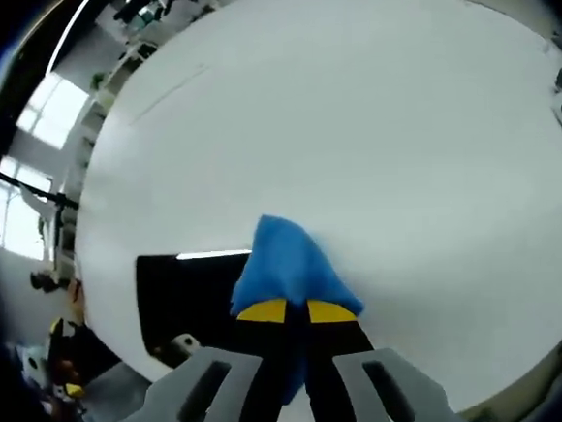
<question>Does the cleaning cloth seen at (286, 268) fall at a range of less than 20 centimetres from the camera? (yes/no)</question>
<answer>yes</answer>
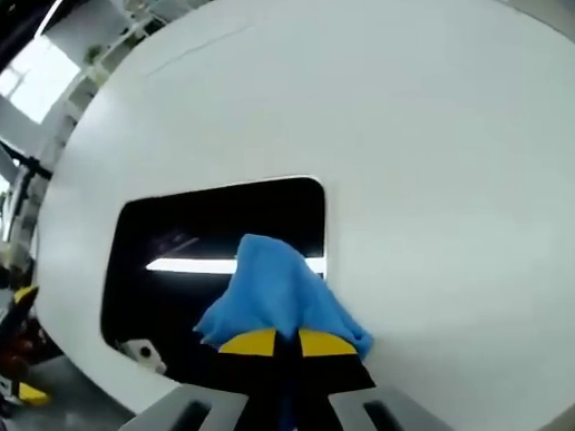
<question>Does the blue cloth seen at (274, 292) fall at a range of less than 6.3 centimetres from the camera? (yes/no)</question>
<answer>no</answer>
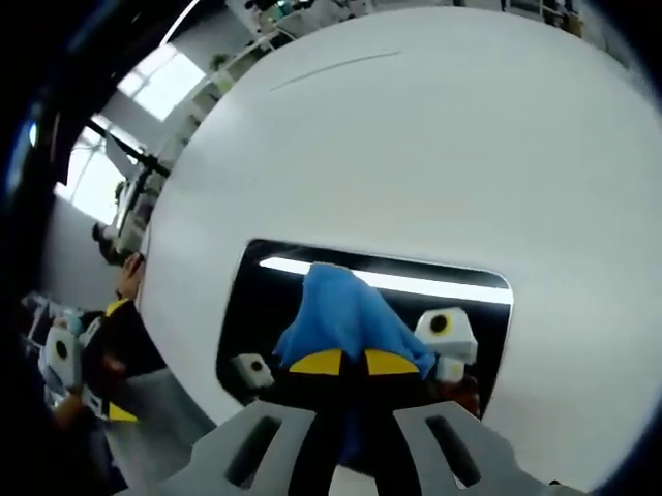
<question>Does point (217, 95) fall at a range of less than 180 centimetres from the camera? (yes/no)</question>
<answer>no</answer>
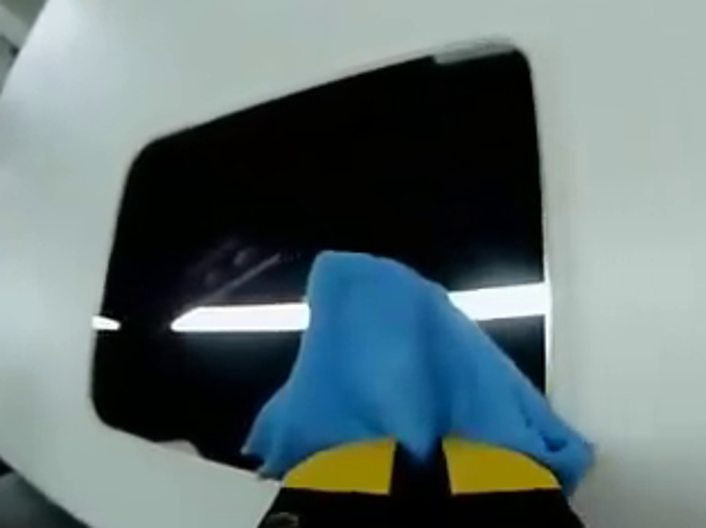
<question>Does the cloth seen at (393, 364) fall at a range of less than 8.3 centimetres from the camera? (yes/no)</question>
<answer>no</answer>
